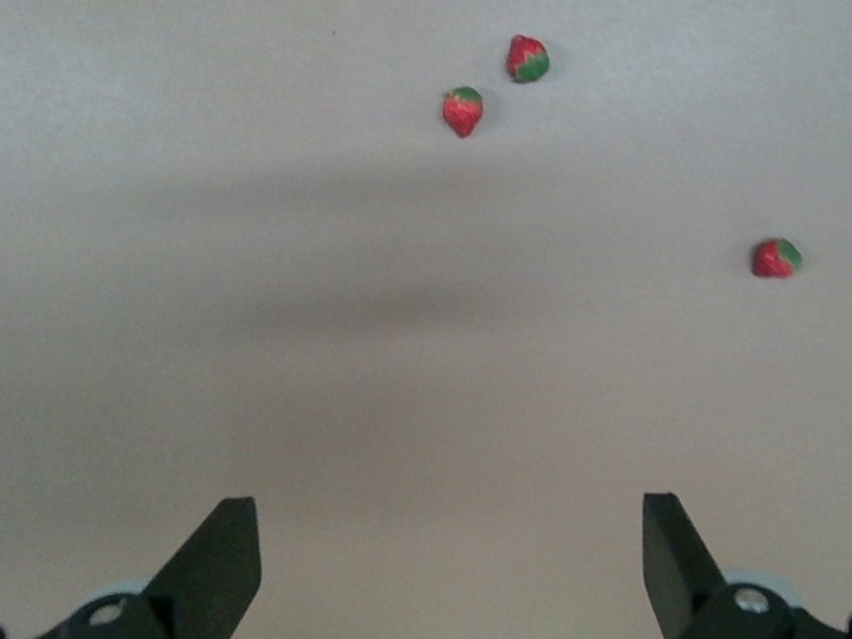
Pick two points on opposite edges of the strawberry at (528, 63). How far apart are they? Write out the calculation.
Physical size ~ 3.2 cm
Opposite edges: (528, 38), (528, 81)
Apparent size = 81 - 38 = 43 px
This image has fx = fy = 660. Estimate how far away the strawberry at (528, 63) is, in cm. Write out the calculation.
Distance = focal length * physical size / apparent size = 660 * 3.2 / 43 = 49.1 cm
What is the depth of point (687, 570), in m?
0.115
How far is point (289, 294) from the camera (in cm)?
57.2
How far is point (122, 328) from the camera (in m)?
0.587
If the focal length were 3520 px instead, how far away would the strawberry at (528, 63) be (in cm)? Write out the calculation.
Distance = focal length * physical size / apparent size = 3520 * 3.2 / 43 = 262.0 cm
